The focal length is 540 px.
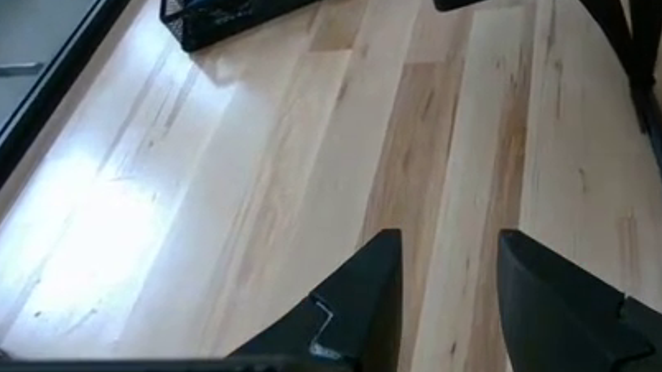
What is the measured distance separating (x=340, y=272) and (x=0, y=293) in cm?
37.9

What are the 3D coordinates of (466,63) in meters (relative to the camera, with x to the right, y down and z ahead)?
(0.089, -0.081, 0.338)

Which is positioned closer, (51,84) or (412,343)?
(412,343)

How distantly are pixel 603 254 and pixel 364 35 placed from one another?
238 mm

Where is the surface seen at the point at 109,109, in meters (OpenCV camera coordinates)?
(-0.179, -0.064, 0.467)

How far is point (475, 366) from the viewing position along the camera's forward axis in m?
0.234

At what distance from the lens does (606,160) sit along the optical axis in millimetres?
260

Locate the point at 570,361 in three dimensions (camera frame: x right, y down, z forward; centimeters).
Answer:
(3.2, 2.3, 6.7)

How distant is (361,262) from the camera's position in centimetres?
8.9

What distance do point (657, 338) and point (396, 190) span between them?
0.813 ft

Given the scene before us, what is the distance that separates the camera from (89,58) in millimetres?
527

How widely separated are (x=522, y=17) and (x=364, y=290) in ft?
1.046

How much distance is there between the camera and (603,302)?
6.9 centimetres

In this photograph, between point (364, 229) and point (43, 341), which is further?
point (43, 341)

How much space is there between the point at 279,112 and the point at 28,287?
0.199 m

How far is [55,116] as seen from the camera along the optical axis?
19.40 inches

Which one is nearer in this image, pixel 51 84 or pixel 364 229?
pixel 364 229

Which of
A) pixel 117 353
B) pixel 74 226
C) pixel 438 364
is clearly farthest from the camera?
pixel 74 226

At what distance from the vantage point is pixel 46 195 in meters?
0.432

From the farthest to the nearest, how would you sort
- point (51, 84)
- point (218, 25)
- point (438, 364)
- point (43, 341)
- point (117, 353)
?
1. point (51, 84)
2. point (218, 25)
3. point (43, 341)
4. point (117, 353)
5. point (438, 364)

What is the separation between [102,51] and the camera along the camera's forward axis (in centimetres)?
52.6

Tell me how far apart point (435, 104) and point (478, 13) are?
8.5 centimetres

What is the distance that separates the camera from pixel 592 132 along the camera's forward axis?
273 millimetres
